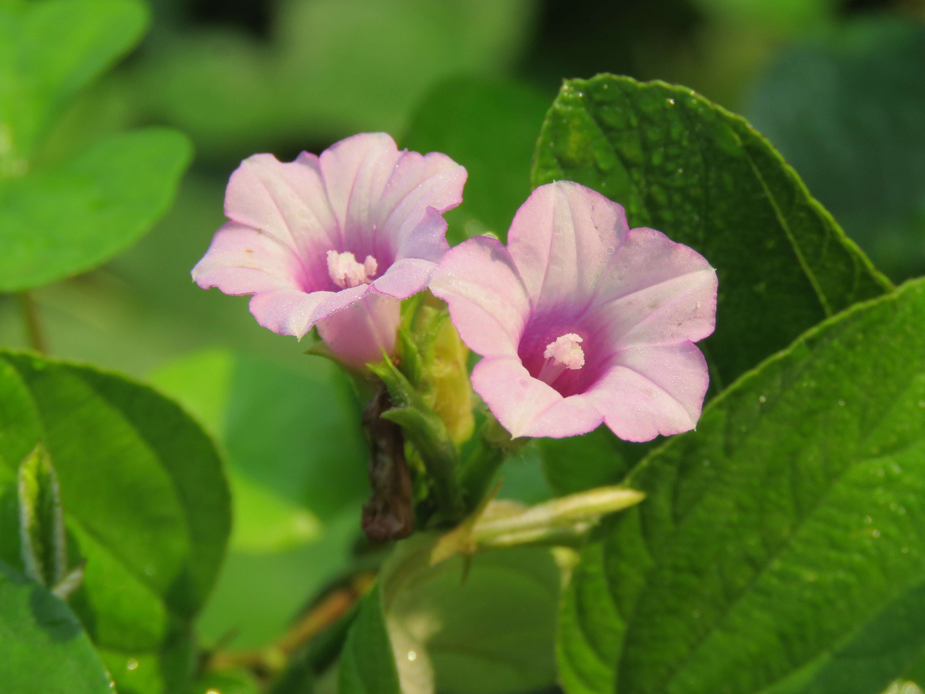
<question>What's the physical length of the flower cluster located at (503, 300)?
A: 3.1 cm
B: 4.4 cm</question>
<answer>A</answer>
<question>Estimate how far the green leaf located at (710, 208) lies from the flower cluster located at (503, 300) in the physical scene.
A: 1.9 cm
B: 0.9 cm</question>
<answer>A</answer>
